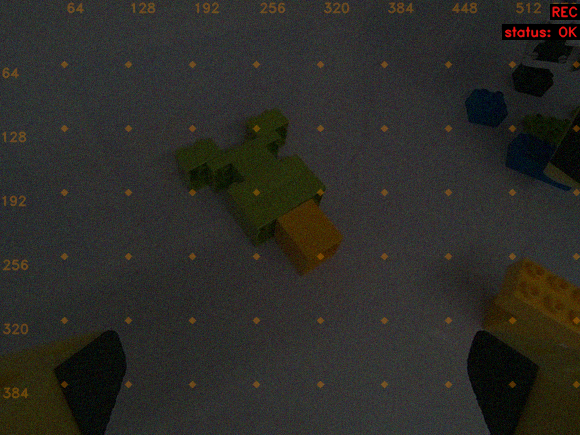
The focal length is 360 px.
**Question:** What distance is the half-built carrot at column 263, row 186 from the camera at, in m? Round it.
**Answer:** 0.26 metres.

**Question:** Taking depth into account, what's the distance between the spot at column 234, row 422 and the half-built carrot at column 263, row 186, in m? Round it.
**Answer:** 0.16 metres.

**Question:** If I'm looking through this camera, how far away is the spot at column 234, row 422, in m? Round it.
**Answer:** 0.22 metres.

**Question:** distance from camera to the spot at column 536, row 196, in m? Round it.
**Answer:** 0.34 metres.

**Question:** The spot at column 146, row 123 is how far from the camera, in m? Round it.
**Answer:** 0.31 metres.

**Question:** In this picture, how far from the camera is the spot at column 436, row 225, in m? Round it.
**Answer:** 0.30 metres.

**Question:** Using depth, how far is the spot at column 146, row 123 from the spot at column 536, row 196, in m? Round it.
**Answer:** 0.37 metres.

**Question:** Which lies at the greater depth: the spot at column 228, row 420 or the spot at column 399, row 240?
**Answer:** The spot at column 399, row 240.

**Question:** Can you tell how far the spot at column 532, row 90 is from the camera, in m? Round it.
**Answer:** 0.40 metres.

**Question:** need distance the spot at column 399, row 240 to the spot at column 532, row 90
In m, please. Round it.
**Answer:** 0.27 metres.

